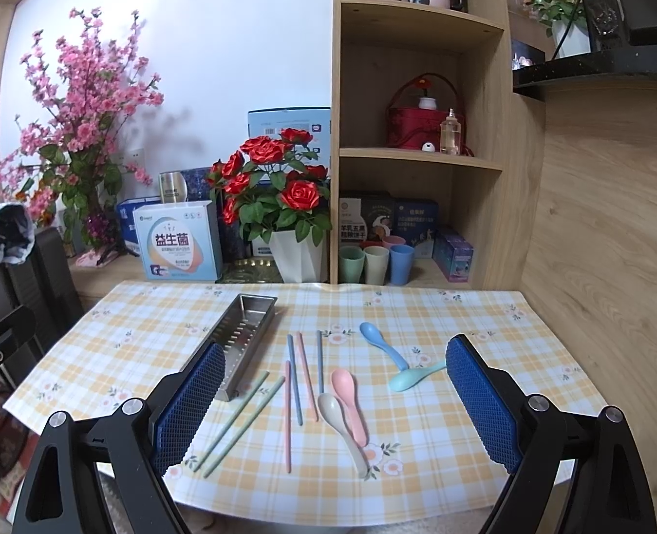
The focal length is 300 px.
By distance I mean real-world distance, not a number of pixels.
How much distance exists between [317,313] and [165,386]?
608 mm

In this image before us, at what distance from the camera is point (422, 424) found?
1.280ft

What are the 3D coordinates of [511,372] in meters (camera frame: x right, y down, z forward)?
(0.348, 0.203, 0.472)

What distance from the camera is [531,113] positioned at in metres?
0.552

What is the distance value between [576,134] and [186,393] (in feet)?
2.550

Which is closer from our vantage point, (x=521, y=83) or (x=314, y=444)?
(x=314, y=444)

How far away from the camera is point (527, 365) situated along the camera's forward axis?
0.484 m

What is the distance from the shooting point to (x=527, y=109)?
0.551 metres

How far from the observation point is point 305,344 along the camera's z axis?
57.7 cm

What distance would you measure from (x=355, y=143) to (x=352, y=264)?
1.457 ft

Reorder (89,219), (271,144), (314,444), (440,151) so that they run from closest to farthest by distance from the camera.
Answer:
(314,444) < (271,144) < (440,151) < (89,219)

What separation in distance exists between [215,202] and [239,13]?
28.25 inches

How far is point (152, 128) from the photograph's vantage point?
3.106ft

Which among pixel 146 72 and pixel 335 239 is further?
pixel 146 72

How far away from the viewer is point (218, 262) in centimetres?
89.6

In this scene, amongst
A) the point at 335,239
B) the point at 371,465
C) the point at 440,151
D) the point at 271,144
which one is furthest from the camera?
the point at 440,151

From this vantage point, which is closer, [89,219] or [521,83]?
[521,83]

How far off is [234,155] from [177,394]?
2.219 ft

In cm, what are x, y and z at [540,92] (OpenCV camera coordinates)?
(53.3, -43.9, 52.3)

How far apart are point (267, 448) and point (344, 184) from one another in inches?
33.06

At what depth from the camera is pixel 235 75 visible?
86.7 centimetres

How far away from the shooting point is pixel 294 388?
465mm

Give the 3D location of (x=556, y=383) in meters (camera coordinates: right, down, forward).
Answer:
(0.438, 0.226, 0.425)
